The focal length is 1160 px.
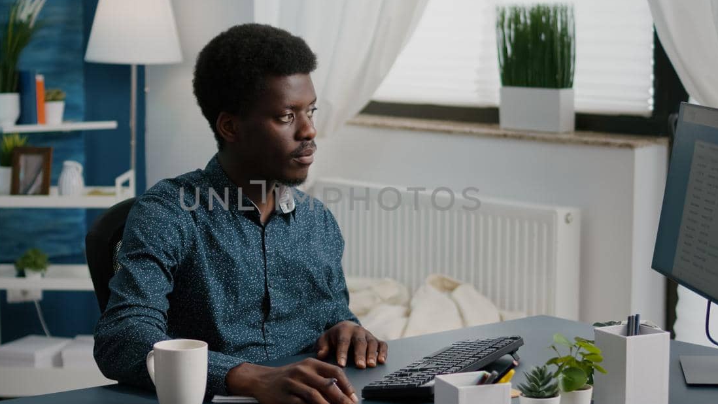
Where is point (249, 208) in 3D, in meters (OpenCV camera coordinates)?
(-0.21, 0.01, 2.22)

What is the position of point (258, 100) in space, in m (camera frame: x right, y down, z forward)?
(-0.19, -0.19, 2.19)

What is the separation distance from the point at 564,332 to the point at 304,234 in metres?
0.55

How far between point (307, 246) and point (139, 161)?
2.94m

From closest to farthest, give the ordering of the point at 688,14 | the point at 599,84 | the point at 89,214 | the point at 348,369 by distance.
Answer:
the point at 348,369
the point at 688,14
the point at 599,84
the point at 89,214

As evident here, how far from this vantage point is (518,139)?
3.89m

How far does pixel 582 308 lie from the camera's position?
3.77 m

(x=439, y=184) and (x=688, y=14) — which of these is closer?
(x=688, y=14)

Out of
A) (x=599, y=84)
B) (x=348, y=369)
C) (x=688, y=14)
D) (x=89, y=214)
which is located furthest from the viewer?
(x=89, y=214)

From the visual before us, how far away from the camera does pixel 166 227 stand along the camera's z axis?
6.79 feet

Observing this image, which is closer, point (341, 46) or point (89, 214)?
point (341, 46)

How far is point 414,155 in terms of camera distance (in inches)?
168

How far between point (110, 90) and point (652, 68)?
240 cm

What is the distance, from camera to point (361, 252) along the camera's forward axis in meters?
4.35

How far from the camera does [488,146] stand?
3999mm

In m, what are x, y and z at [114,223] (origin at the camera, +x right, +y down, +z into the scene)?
(-0.47, 0.04, 2.24)

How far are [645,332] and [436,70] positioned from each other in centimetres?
273

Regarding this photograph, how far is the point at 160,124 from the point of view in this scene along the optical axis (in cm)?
499

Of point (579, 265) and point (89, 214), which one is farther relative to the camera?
point (89, 214)

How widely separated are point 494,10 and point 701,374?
7.80 feet

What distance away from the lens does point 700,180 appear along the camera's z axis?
2.02 metres

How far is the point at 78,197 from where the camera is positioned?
4449mm

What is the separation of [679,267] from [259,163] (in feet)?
2.60
